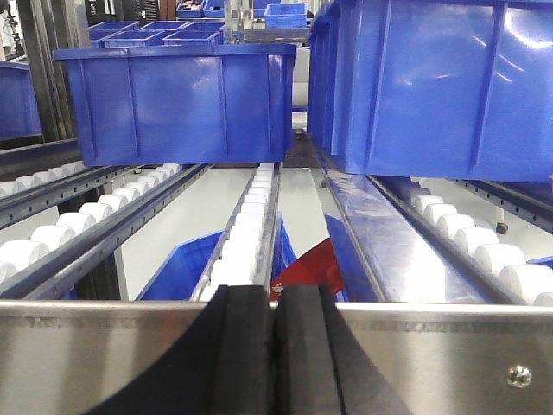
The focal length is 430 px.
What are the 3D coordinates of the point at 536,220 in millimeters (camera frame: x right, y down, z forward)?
(262, 32, 418)

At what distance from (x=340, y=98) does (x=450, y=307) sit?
0.325 metres

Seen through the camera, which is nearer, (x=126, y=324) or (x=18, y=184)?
(x=126, y=324)

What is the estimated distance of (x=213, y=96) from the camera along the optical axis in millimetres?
621

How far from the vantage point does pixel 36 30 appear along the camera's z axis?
749 millimetres

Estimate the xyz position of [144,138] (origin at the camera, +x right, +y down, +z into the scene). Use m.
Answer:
(-0.185, -0.076, 0.654)

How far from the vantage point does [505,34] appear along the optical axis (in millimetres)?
382

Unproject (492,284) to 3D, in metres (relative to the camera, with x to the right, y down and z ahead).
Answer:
(0.131, 0.055, 0.249)

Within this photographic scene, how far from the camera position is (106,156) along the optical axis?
66.4 cm

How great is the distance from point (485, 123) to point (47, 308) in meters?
0.400

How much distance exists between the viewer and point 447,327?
0.474 ft

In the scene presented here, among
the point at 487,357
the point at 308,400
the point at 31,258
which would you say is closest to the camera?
the point at 308,400

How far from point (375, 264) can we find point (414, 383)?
0.328 ft

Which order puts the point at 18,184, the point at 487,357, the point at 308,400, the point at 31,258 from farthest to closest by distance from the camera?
the point at 18,184, the point at 31,258, the point at 487,357, the point at 308,400

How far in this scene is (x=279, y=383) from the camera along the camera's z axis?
7.8cm

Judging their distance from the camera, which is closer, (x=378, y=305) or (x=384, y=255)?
(x=378, y=305)

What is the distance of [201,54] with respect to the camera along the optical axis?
58.9 cm

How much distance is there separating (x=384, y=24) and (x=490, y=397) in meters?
0.323

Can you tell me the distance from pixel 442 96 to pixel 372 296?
0.262 meters

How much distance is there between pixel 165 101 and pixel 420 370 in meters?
0.552

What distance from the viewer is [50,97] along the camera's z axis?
754 mm

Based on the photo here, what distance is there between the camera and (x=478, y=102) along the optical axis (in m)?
0.406

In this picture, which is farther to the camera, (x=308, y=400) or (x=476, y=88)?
(x=476, y=88)
